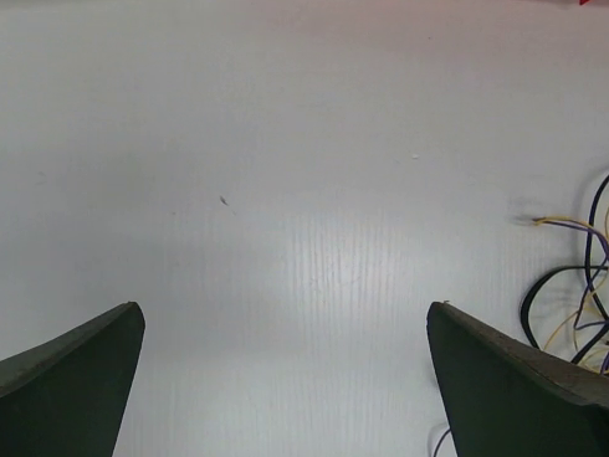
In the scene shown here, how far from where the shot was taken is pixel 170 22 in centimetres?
32.0

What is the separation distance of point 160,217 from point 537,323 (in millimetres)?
279

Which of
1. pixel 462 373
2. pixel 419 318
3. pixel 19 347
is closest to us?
pixel 462 373

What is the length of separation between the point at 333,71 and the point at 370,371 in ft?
0.68

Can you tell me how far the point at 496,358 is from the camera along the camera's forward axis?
102mm

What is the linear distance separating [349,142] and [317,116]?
28 mm

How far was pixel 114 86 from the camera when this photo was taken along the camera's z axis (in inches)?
12.31

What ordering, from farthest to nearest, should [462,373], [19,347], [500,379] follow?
1. [19,347]
2. [462,373]
3. [500,379]

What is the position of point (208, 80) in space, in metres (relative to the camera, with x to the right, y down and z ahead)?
(-0.064, -0.096, 0.323)

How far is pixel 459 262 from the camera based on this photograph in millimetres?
353

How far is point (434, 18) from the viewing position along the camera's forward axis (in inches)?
13.88

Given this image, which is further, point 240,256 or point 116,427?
point 240,256

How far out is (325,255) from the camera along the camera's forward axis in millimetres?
335

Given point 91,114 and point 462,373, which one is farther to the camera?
point 91,114

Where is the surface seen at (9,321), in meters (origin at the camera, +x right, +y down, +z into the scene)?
(-0.188, 0.058, 0.297)

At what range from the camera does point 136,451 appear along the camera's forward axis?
0.31m

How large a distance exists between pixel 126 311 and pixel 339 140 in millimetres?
231

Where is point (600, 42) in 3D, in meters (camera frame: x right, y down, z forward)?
(0.217, -0.136, 0.376)

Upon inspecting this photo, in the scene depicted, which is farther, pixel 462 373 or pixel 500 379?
pixel 462 373

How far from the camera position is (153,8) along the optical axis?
318mm

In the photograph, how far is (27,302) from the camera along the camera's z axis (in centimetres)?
29.9

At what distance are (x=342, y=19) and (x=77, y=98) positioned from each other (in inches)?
7.14

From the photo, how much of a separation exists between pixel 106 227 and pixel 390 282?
0.635ft
